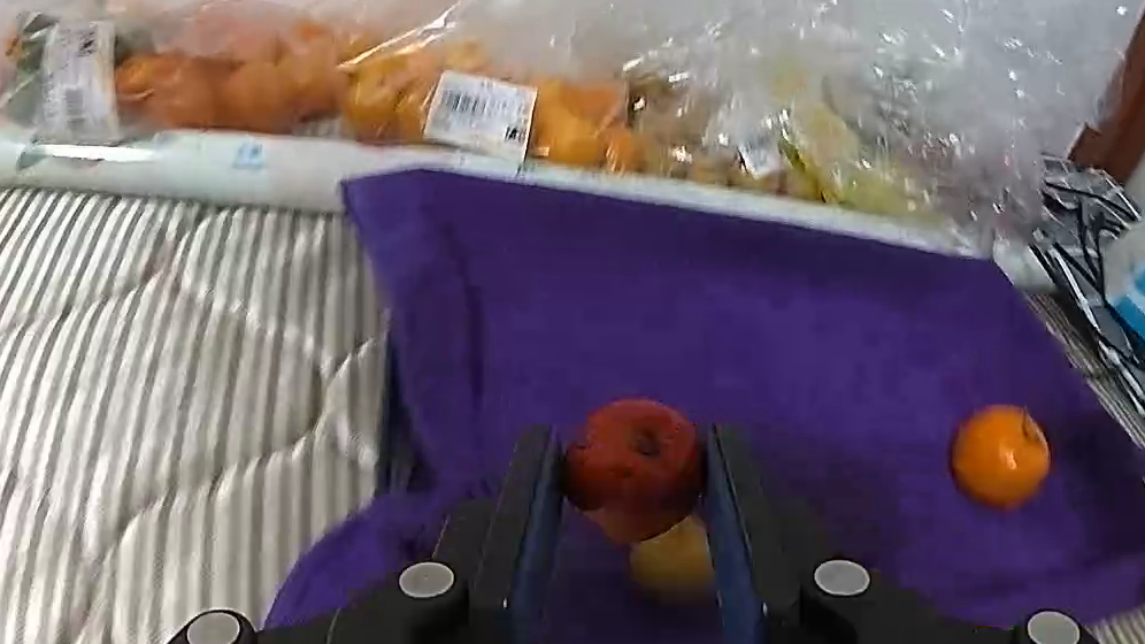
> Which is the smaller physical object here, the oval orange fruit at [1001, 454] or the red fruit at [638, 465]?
red fruit
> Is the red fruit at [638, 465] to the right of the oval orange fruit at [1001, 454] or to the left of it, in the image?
left
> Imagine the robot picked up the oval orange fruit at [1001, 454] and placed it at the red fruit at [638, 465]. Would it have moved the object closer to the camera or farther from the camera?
closer
